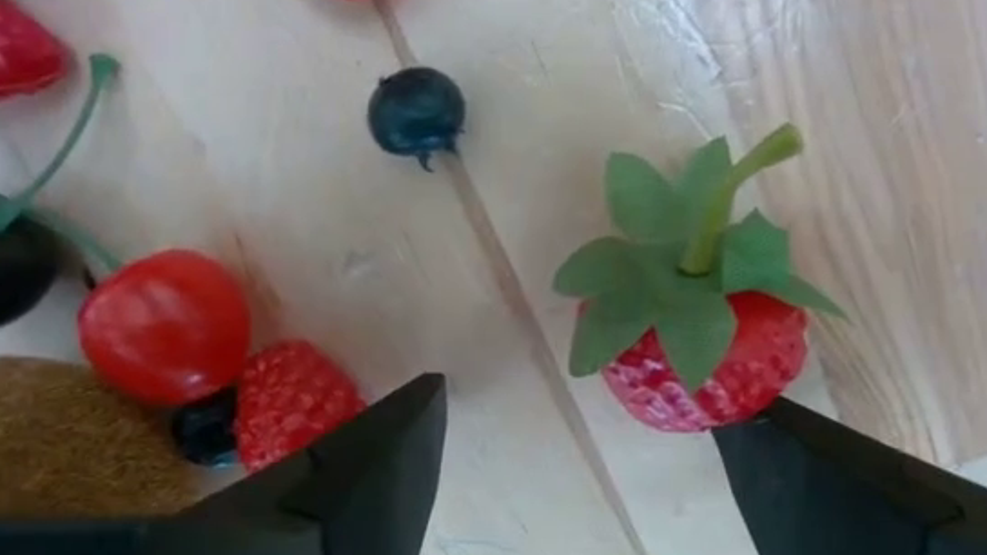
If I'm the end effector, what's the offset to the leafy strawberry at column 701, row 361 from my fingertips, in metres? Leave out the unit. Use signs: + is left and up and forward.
-0.011, 0.022, -0.028
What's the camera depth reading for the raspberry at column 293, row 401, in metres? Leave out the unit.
0.094
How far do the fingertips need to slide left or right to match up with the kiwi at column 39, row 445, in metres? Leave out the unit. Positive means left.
0.083
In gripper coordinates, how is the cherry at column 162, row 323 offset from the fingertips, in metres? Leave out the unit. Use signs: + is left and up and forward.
0.067, 0.021, -0.013
